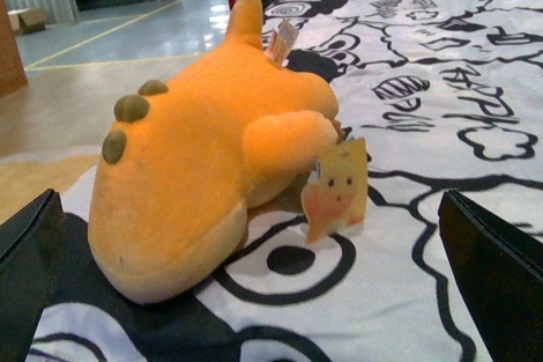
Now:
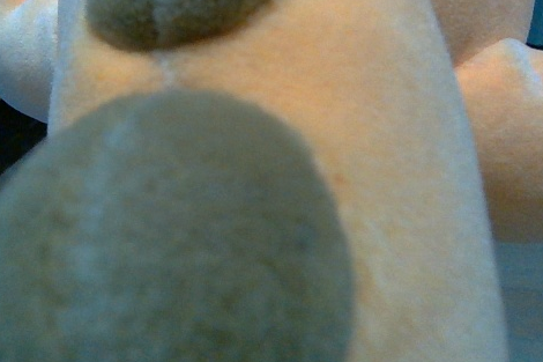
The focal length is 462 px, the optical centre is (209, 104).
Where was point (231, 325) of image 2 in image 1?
out of view
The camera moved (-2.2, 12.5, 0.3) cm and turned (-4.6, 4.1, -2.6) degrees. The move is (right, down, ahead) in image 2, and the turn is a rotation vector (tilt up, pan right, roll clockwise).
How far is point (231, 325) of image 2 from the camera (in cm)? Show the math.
In image 1: out of view, so can't triangulate
Estimated depth ≈ 6.2 cm
